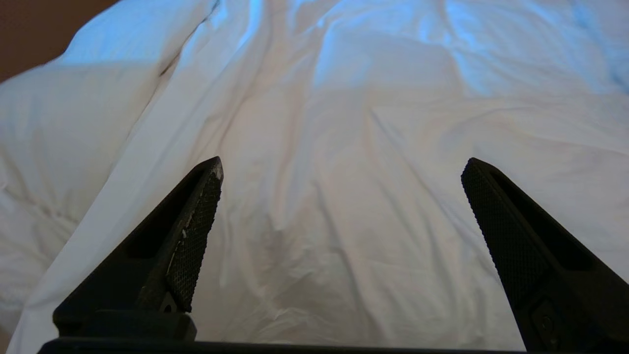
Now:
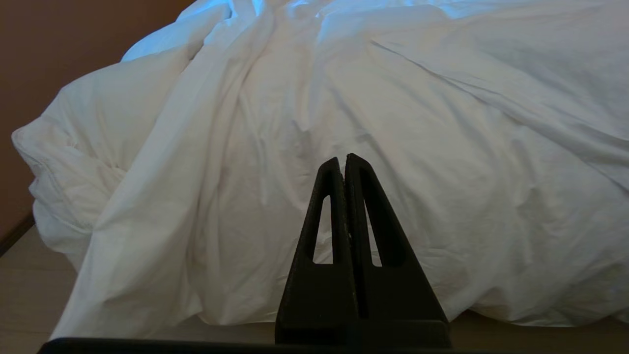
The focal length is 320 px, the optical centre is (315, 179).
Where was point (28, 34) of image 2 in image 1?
out of view
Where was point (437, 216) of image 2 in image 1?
[387, 338]
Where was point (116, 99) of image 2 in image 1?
[61, 133]
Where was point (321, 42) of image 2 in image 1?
[318, 87]
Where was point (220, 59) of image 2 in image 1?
[197, 108]
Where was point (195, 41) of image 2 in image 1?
[171, 50]
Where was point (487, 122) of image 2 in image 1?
[460, 262]
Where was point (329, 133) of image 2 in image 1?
[303, 236]
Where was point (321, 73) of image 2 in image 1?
[309, 152]
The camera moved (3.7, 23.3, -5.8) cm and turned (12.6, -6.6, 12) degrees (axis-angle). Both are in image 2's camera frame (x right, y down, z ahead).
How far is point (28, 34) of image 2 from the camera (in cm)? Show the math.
Same point in image 1: out of view, so can't triangulate
Depth by eye ≈ 122.6 cm
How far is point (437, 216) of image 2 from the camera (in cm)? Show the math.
Same point in image 1: (387, 338)
Lens distortion: small
Corrected for the turn = (387, 338) rotated by (-12.6, 6.6, -12) degrees = (488, 420)
Disparity in y = 420 - 216 = 204 px
Pixels from centre = 420 - 179 = 241 px
Depth = (focal length · move down - pixels from centre · move ahead) / disparity = (320 · 23.3 - 241 · (-5.8)) / 204 = (7456 - (-1397.8)) / 204 = 8853.8 / 204 = 43.4 cm
